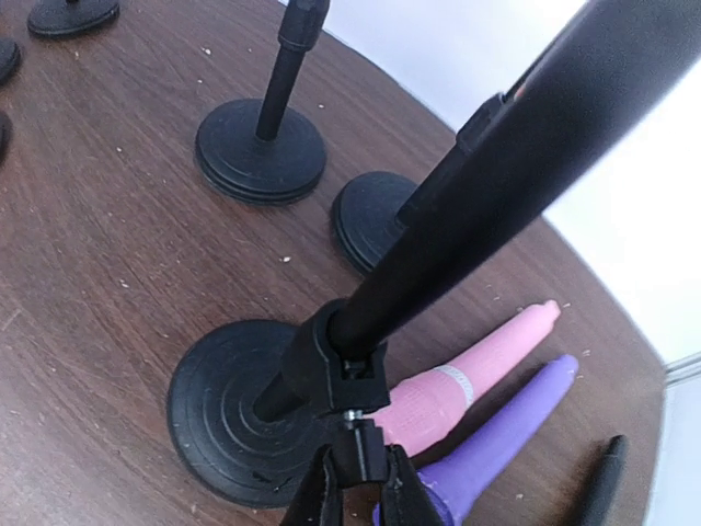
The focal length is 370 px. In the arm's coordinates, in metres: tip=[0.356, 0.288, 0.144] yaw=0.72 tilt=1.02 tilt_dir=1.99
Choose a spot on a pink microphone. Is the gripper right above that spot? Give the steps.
Pink microphone: at (432, 400)
Going straight down, the gripper lands at: (271, 457)
Error right in the image ≈ 0.088 m
Error up in the image ≈ 0.034 m
Image right, in the arm's axes = (cos(yaw), sin(yaw)) = (cos(0.72), sin(0.72)) = (0.752, 0.659)
Image up, in the arm's axes = (-sin(yaw), cos(yaw)) = (-0.659, 0.752)
Move = error right * image right + error up * image up = 0.088 * (0.752, 0.659) + 0.034 * (-0.659, 0.752) = (0.044, 0.084) m
Goal = tip + move = (0.356, 0.288) + (0.044, 0.084) = (0.400, 0.372) m
Length of the move = sqrt(0.044^2 + 0.084^2) = 0.095 m
Lined up (within 0.02 m)? 0.095 >= 0.02, so no
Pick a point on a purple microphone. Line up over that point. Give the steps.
Purple microphone: at (454, 481)
Going straight down, the gripper lands at: (271, 457)
Error right in the image ≈ 0.103 m
Error up in the image ≈ -0.016 m
Image right, in the arm's axes = (cos(yaw), sin(yaw)) = (cos(0.72), sin(0.72)) = (0.752, 0.659)
Image up, in the arm's axes = (-sin(yaw), cos(yaw)) = (-0.659, 0.752)
Move = error right * image right + error up * image up = 0.103 * (0.752, 0.659) + (-0.016) * (-0.659, 0.752) = (0.088, 0.056) m
Goal = tip + move = (0.356, 0.288) + (0.088, 0.056) = (0.444, 0.344) m
Length of the move = sqrt(0.088^2 + 0.056^2) = 0.104 m
Lined up already (within 0.02 m)? 0.104 >= 0.02, so no
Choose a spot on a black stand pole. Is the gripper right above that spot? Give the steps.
Black stand pole: at (259, 150)
Going straight down, the gripper lands at: (271, 457)
Error right in the image ≈ -0.033 m
Error up in the image ≈ 0.208 m
Image right, in the arm's axes = (cos(yaw), sin(yaw)) = (cos(0.72), sin(0.72)) = (0.752, 0.659)
Image up, in the arm's axes = (-sin(yaw), cos(yaw)) = (-0.659, 0.752)
Move = error right * image right + error up * image up = -0.033 * (0.752, 0.659) + 0.208 * (-0.659, 0.752) = (-0.162, 0.135) m
Goal = tip + move = (0.356, 0.288) + (-0.162, 0.135) = (0.194, 0.423) m
Length of the move = sqrt((-0.162)^2 + 0.135^2) = 0.211 m
Lined up (within 0.02 m)? 0.211 >= 0.02, so no
